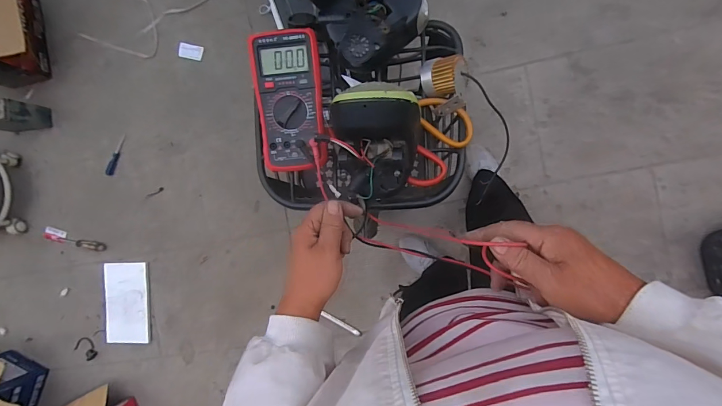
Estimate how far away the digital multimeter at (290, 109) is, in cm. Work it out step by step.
Edges: (280, 30), (300, 170)
Actual span ~ 19.2 cm
Apparent span = sqrt((300 - 280)**2 + (170 - 30)**2) = 141 px
Focal length ~ 370 px
Depth = focal length * actual span / apparent span = 370 * 19.2 / 141 = 50.4 cm
